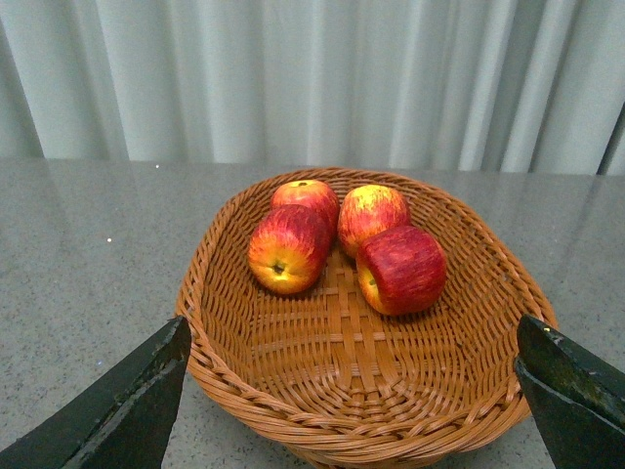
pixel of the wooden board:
not found
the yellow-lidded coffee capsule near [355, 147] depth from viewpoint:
not visible
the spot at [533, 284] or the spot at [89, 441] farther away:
the spot at [533, 284]
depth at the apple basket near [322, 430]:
16.8 cm
